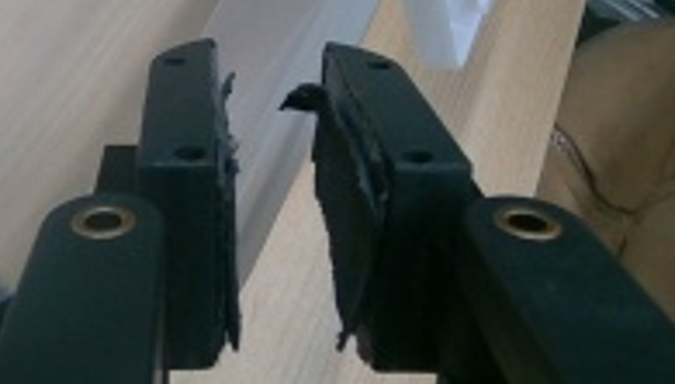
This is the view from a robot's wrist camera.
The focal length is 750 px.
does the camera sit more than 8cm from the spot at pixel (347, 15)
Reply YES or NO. YES.
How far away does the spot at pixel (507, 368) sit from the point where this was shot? 6.9cm.
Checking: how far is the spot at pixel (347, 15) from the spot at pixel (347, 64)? 2.4cm.
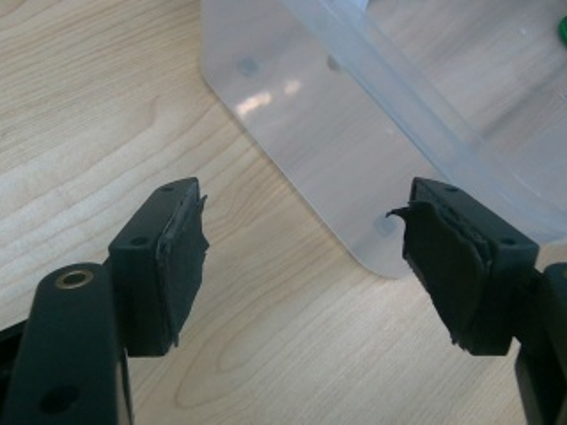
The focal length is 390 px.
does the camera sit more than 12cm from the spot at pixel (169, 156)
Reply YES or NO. YES.
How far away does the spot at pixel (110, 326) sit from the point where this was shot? 6.1cm.
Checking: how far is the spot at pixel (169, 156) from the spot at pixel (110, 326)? 14.6cm.
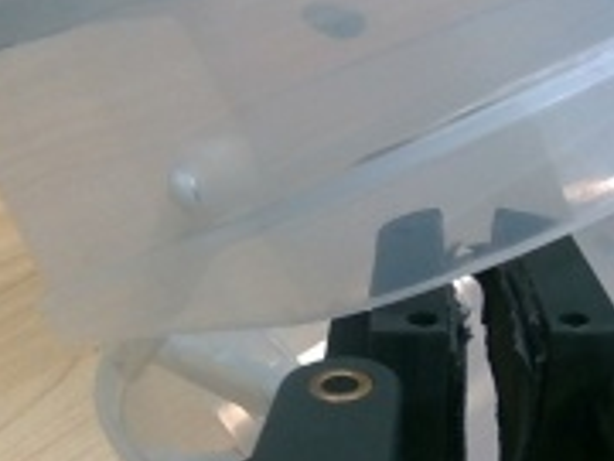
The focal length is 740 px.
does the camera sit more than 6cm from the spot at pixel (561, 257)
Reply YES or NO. YES.
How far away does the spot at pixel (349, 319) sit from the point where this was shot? 9.6cm.
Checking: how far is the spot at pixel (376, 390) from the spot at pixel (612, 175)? 3.9cm.
